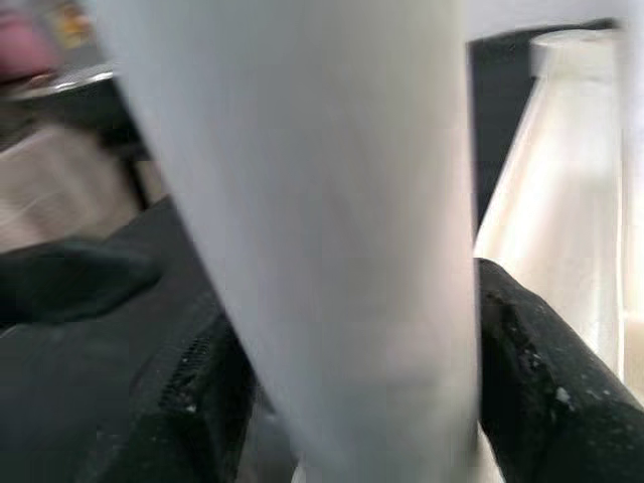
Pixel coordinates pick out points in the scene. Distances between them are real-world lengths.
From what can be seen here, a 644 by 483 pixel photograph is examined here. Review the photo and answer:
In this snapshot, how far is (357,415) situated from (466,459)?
0.023 m

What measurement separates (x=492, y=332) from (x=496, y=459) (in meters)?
0.020

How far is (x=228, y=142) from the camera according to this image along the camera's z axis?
0.053 metres

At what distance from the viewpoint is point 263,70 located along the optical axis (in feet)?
0.162

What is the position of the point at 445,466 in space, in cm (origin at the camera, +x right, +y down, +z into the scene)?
(2.0, 3.8, 6.6)

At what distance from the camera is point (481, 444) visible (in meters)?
0.069

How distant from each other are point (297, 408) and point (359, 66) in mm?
50

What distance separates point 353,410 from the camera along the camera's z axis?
60mm

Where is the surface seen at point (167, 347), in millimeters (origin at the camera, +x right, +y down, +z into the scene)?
(-26, 18, 67)

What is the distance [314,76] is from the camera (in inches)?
1.98

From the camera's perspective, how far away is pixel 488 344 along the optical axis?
0.225 ft

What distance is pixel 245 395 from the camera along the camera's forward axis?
7.0 cm

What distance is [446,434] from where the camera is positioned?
0.065 meters

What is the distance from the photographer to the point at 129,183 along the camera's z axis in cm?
86.5

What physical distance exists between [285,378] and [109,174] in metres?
0.898

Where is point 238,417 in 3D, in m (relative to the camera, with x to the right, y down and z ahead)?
(-0.014, 0.031, 0.069)

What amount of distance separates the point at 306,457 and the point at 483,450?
3.1cm

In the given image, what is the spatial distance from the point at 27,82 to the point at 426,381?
104.1 centimetres
